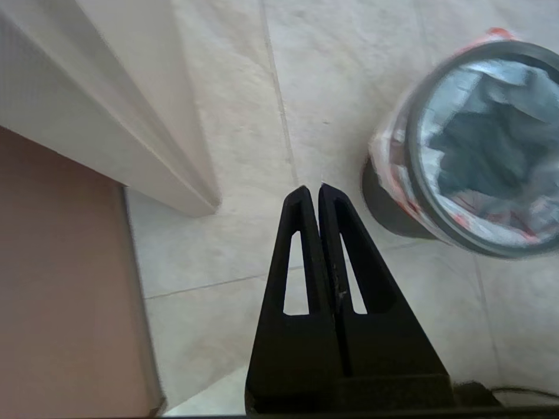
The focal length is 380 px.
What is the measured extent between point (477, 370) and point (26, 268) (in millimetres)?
728

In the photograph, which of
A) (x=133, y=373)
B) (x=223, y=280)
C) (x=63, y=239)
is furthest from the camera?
(x=223, y=280)

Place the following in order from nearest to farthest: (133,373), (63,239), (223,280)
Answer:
1. (63,239)
2. (133,373)
3. (223,280)

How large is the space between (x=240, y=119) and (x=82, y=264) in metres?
0.383

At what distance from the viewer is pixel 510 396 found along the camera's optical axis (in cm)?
69.4

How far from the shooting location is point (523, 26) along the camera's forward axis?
762 mm

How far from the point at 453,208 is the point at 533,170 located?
15.7cm

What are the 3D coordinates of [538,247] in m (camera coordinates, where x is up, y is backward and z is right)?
(-0.044, -0.437, 0.302)

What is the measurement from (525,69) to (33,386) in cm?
61.9

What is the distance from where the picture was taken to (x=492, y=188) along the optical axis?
0.579 metres

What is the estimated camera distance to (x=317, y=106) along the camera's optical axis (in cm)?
73.4

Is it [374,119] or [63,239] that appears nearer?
[63,239]

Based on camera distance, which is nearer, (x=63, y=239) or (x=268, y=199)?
(x=63, y=239)

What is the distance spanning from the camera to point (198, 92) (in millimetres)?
721

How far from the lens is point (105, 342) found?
0.495 metres

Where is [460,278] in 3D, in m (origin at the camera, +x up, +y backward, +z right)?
(-0.129, -0.706, 0.339)

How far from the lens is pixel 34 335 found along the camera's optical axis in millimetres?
349

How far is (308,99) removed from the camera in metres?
0.735

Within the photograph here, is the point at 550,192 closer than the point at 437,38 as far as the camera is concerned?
Yes

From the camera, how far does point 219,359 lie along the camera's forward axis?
2.188ft

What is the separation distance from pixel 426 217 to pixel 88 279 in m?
0.421

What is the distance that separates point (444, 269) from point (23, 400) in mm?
654

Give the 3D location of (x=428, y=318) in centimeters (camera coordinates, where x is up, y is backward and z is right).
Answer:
(-20.2, -69.6, 27.6)
